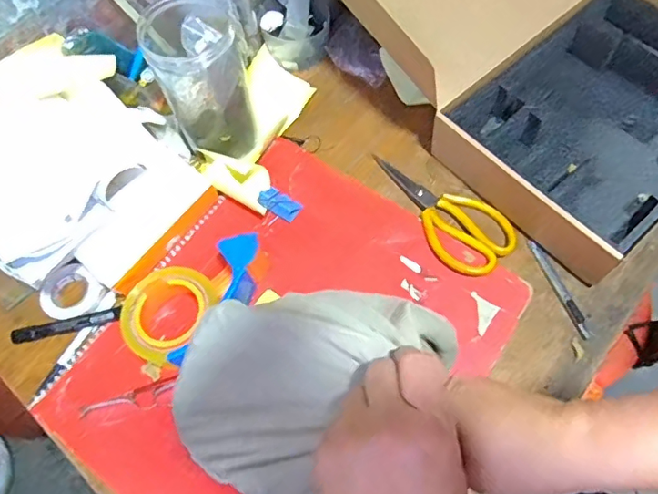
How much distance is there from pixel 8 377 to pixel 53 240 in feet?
0.594

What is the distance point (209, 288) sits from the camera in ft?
1.892

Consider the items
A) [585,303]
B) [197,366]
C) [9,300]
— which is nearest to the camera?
[197,366]

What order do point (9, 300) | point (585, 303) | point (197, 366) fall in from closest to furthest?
point (197, 366) → point (585, 303) → point (9, 300)

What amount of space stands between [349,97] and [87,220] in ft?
1.221

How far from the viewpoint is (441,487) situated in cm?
24.8

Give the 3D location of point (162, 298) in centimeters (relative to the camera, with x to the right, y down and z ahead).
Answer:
(-18.1, 5.5, 58.9)

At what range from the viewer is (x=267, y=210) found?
2.112ft

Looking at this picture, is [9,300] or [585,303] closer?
[585,303]

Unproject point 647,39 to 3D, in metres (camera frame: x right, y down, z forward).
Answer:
(0.418, -0.272, 0.654)

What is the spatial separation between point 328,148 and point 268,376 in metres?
0.411

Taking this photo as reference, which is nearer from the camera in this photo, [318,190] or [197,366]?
[197,366]

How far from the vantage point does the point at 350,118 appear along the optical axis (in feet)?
2.345

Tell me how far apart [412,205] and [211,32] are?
0.304m

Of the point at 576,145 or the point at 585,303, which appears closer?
the point at 585,303

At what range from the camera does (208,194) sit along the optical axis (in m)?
0.641

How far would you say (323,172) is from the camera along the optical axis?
66.4cm

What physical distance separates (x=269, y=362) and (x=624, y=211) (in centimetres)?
47.2

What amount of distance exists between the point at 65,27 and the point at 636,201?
0.707 metres

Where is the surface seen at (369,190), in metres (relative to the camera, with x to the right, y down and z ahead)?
(0.051, -0.071, 0.652)

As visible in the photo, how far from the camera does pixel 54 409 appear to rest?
0.564m

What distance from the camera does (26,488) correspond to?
121.4 cm

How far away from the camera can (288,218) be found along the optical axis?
63.7 cm
